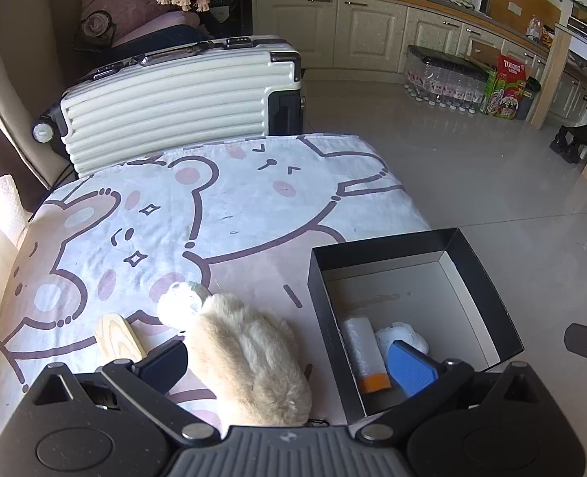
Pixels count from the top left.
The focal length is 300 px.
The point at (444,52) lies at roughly 124.0 cm from the camera.
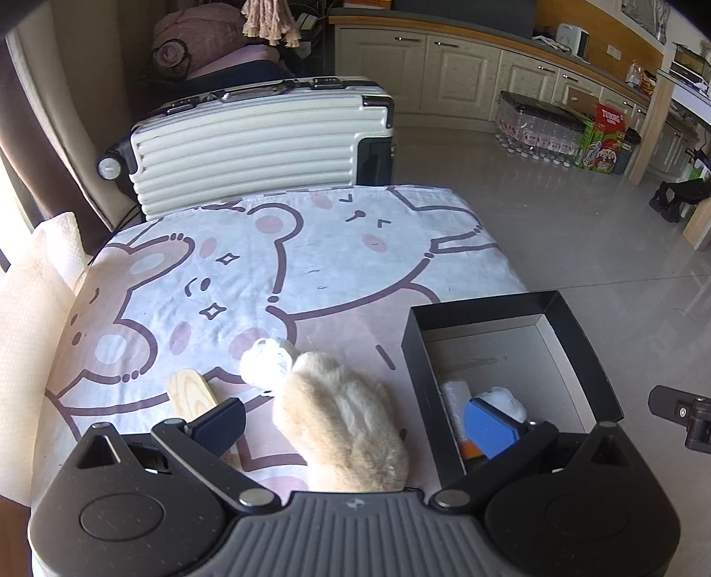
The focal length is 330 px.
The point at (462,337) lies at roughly 38.2 cm from the camera.
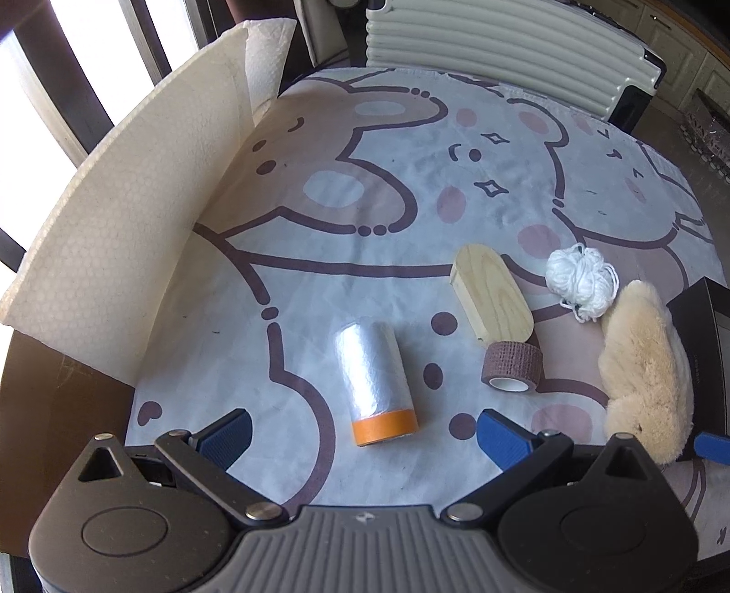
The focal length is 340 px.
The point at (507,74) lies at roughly 38.0 cm from the camera.
